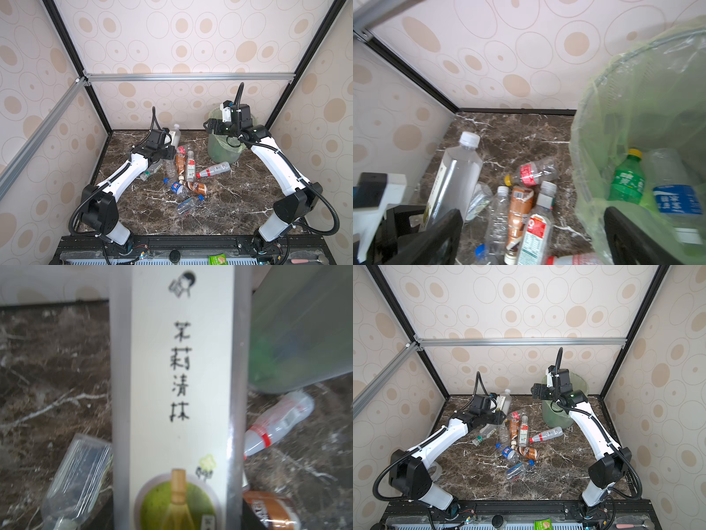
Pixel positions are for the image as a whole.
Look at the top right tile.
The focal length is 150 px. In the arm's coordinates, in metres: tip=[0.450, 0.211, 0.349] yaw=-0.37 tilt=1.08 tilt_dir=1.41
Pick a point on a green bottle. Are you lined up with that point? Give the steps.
Green bottle: at (629, 181)
Spot straight below the gripper: (582, 228)
Gap right in the picture ≈ 0.114 m
Gap up in the picture ≈ 0.075 m
Picture right, in the arm's axes = (cos(yaw), sin(yaw)) = (cos(-0.37), sin(-0.37)) = (0.932, -0.362)
Picture up, in the arm's axes = (-sin(yaw), cos(yaw)) = (0.362, 0.932)
Move = gap right × picture right + gap up × picture up = 0.114 × (0.932, -0.362) + 0.075 × (0.362, 0.932) = (0.133, 0.029) m
New position = tip + move = (0.450, 0.211) + (0.133, 0.029) = (0.583, 0.240) m
Distance to move = √(0.133² + 0.029²) = 0.136 m
Lined up (within 0.02 m)? 0.136 ≥ 0.02, so no
